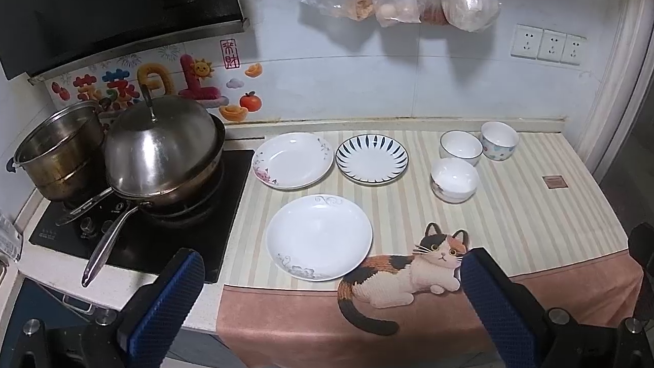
Prompt: need width of the plain plate at (318, 236)
A rough figure will do. Reply in plain English.
Response: Close to 0.20m.

Prompt: What's the floral plate at (293, 160)'s width? A rough figure will do. Reply in plain English.
Response: About 0.21m, judging by the image.

Prompt: Which is farther from the spot the photo was taken from, the table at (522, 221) or the floral plate at (293, 160)? Reply in plain English.
Response: The floral plate.

Prompt: How far off is the plain plate at (318, 236) from whoever took this picture? A rough figure will do. Reply in plain English.
Response: Around 0.60m.

